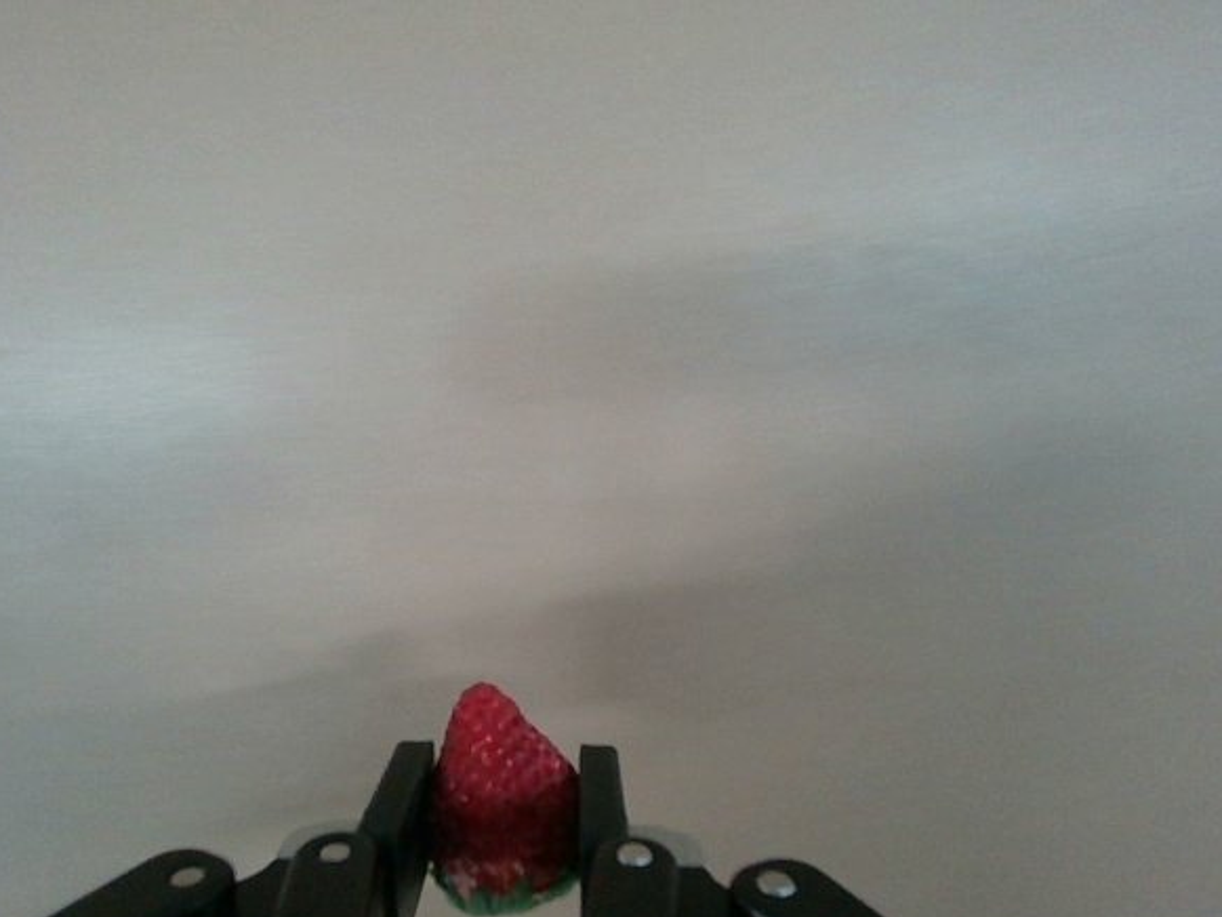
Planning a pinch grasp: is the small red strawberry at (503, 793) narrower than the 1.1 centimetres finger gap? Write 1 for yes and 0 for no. 0
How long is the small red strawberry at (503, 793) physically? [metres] about 0.038 metres
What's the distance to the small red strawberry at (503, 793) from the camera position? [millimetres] about 141 millimetres
